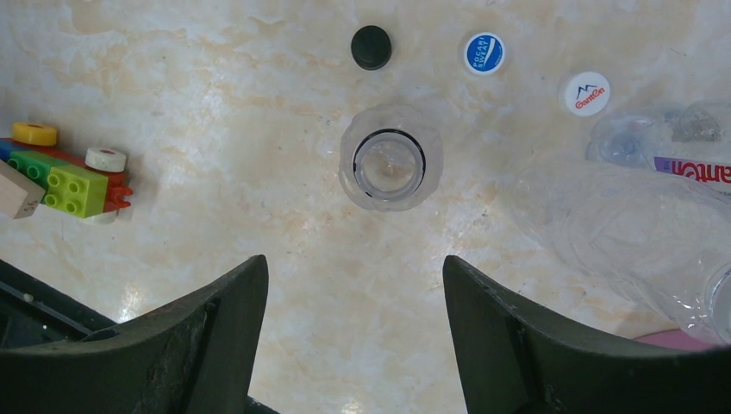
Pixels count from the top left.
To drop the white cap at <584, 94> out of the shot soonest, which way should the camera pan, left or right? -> left
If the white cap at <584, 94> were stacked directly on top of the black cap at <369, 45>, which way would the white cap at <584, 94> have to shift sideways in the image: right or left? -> left
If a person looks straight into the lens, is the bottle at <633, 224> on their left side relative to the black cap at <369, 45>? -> yes
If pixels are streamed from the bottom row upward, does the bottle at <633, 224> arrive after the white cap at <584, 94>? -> no
